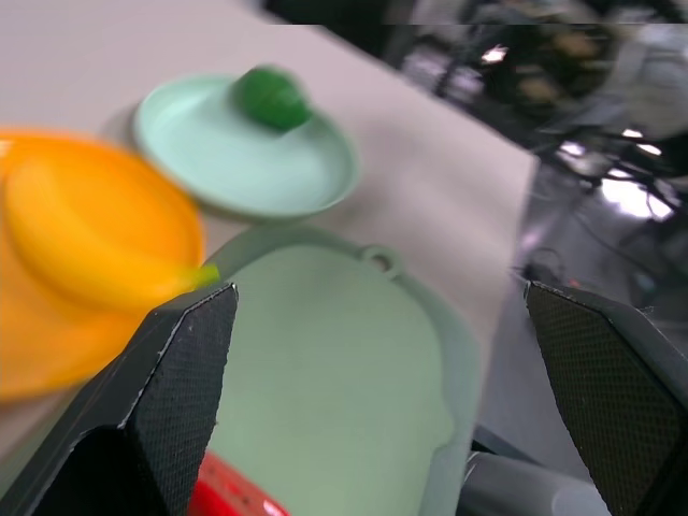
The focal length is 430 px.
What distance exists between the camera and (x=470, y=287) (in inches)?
15.01

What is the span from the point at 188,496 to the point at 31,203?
0.275 metres

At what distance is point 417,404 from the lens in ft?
0.916

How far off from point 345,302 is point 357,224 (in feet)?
0.306

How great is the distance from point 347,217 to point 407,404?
174 millimetres

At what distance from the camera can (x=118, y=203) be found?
29.5 centimetres

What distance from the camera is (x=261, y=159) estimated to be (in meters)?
0.391

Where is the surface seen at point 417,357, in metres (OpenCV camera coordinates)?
(0.052, 0.070, 0.305)

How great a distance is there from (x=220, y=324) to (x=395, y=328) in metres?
0.236

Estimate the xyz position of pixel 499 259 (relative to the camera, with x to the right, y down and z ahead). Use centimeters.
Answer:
(15.6, 0.0, 43.0)

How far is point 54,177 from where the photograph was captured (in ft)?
0.942

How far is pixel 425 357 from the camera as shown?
1.011ft

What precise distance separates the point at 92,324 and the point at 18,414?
0.174 feet

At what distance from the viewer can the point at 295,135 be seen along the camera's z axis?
43.4cm

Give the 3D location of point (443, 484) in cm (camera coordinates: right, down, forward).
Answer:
(5.9, 13.4, 25.1)

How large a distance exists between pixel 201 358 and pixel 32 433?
0.580ft

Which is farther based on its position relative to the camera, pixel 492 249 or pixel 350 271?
pixel 492 249

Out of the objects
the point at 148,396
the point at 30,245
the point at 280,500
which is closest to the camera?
the point at 148,396

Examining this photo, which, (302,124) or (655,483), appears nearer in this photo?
(655,483)

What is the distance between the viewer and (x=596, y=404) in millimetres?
74

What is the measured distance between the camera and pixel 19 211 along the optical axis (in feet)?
0.861

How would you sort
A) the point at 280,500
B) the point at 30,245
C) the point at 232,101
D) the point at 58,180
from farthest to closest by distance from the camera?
the point at 232,101, the point at 58,180, the point at 30,245, the point at 280,500

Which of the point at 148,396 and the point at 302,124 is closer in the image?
the point at 148,396
